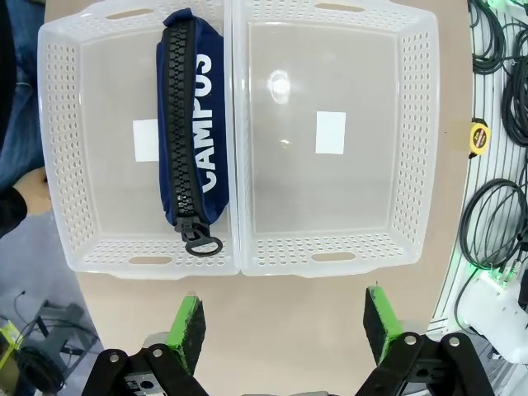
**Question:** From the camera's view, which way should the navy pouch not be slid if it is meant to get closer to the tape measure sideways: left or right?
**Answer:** Left.

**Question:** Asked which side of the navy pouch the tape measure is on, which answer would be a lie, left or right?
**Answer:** Left.

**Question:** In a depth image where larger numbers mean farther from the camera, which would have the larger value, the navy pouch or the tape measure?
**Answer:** The tape measure.

